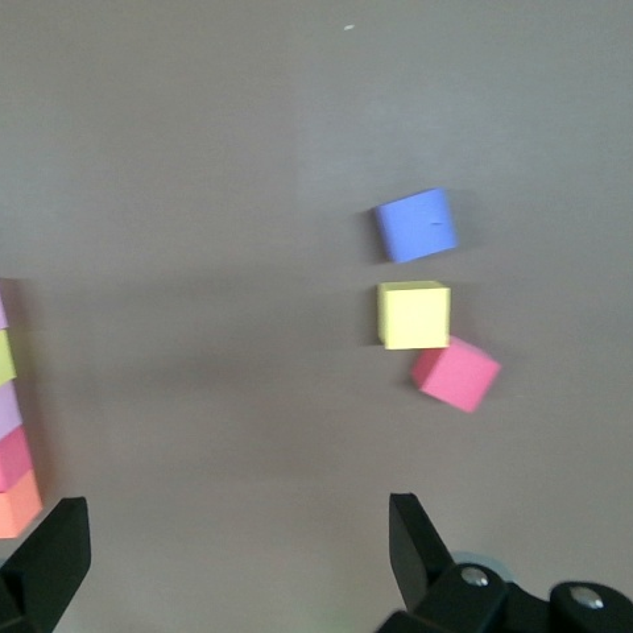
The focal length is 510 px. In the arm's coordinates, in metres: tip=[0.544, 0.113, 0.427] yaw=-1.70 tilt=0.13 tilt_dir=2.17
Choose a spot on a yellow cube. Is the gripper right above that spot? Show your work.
Yellow cube: at (412, 306)
Where the gripper would land: (296, 296)
Gap right in the image ≈ 0.120 m
Gap up in the image ≈ -0.001 m
Image right, in the arm's axes = (cos(yaw), sin(yaw)) = (cos(-1.70), sin(-1.70)) = (-0.129, -0.992)
Image up, in the arm's axes = (-sin(yaw), cos(yaw)) = (0.992, -0.129)
Move = gap right * image right + gap up * image up = 0.120 * (-0.129, -0.992) + (-0.001) * (0.992, -0.129) = (-0.016, -0.119) m
New position = tip + move = (0.544, 0.113) + (-0.016, -0.119) = (0.528, -0.006) m
Distance to move = sqrt((-0.016)^2 + (-0.119)^2) = 0.120 m
Lined up (within 0.02 m)? 0.120 >= 0.02, so no
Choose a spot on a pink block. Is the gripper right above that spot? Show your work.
Pink block: at (456, 375)
Where the gripper would land: (296, 296)
Gap right in the image ≈ 0.171 m
Gap up in the image ≈ -0.075 m
Image right, in the arm's axes = (cos(yaw), sin(yaw)) = (cos(-1.70), sin(-1.70)) = (-0.129, -0.992)
Image up, in the arm's axes = (-sin(yaw), cos(yaw)) = (0.992, -0.129)
Move = gap right * image right + gap up * image up = 0.171 * (-0.129, -0.992) + (-0.075) * (0.992, -0.129) = (-0.096, -0.160) m
New position = tip + move = (0.544, 0.113) + (-0.096, -0.160) = (0.448, -0.047) m
Distance to move = sqrt((-0.096)^2 + (-0.160)^2) = 0.187 m
Lined up (within 0.02 m)? 0.187 >= 0.02, so no
